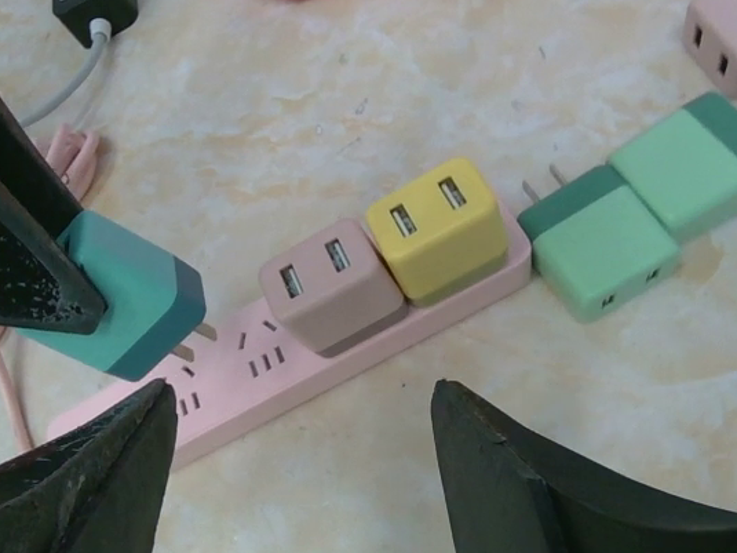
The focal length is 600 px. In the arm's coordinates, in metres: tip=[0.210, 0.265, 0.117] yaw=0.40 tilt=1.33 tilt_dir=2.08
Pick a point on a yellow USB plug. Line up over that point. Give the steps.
Yellow USB plug: at (434, 222)
Going straight down, the gripper lands at: (415, 466)
Error right in the picture ≈ 0.030 m
Error up in the picture ≈ 0.061 m
Picture right, in the arm's axes = (cos(yaw), sin(yaw)) = (cos(0.40), sin(0.40)) = (0.921, 0.389)
Picture up, in the arm's axes = (-sin(yaw), cos(yaw)) = (-0.389, 0.921)
Move = error right × picture right + error up × picture up = 0.030 × (0.921, 0.389) + 0.061 × (-0.389, 0.921) = (0.004, 0.068) m
Goal = tip + move = (0.210, 0.265) + (0.004, 0.068) = (0.214, 0.333) m
Distance to move = √(0.004² + 0.068²) = 0.068 m
Lined up before the move (within 0.02 m)? 0.068 ≥ 0.02, so no
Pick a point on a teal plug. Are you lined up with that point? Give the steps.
Teal plug: at (146, 284)
Going straight down, the gripper lands at: (415, 466)
Error right in the picture ≈ -0.050 m
Error up in the picture ≈ 0.036 m
Picture right, in the arm's axes = (cos(yaw), sin(yaw)) = (cos(0.40), sin(0.40)) = (0.921, 0.389)
Picture up, in the arm's axes = (-sin(yaw), cos(yaw)) = (-0.389, 0.921)
Move = error right × picture right + error up × picture up = -0.050 × (0.921, 0.389) + 0.036 × (-0.389, 0.921) = (-0.060, 0.014) m
Goal = tip + move = (0.210, 0.265) + (-0.060, 0.014) = (0.150, 0.279) m
Distance to move = √((-0.060)² + 0.014²) = 0.062 m
Lined up (within 0.02 m)? 0.062 ≥ 0.02, so no
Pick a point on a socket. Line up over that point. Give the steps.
Socket: at (256, 374)
Going straight down, the gripper lands at: (415, 466)
Error right in the picture ≈ -0.057 m
Error up in the picture ≈ 0.036 m
Picture right, in the arm's axes = (cos(yaw), sin(yaw)) = (cos(0.40), sin(0.40)) = (0.921, 0.389)
Picture up, in the arm's axes = (-sin(yaw), cos(yaw)) = (-0.389, 0.921)
Move = error right × picture right + error up × picture up = -0.057 × (0.921, 0.389) + 0.036 × (-0.389, 0.921) = (-0.067, 0.011) m
Goal = tip + move = (0.210, 0.265) + (-0.067, 0.011) = (0.143, 0.276) m
Distance to move = √((-0.067)² + 0.011²) = 0.068 m
Lined up before the move (within 0.02 m)? 0.068 ≥ 0.02, so no
